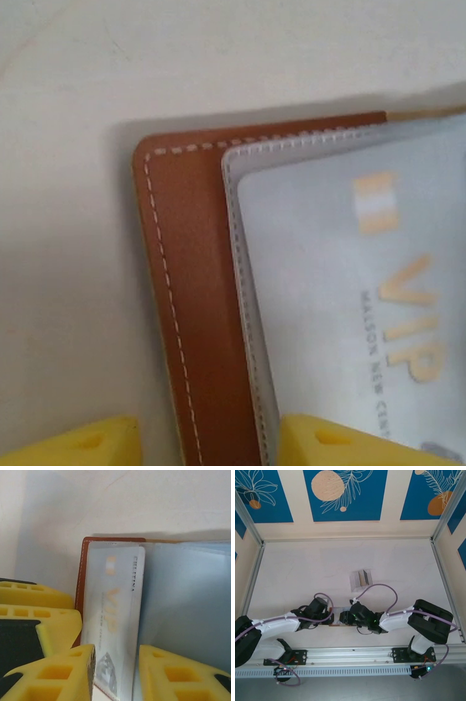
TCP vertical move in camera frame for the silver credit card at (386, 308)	Up.
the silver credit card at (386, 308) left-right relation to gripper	Right.
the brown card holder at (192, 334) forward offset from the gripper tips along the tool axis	8 mm.
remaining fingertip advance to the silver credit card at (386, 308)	21 mm.
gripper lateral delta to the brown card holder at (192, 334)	Left 3 mm.
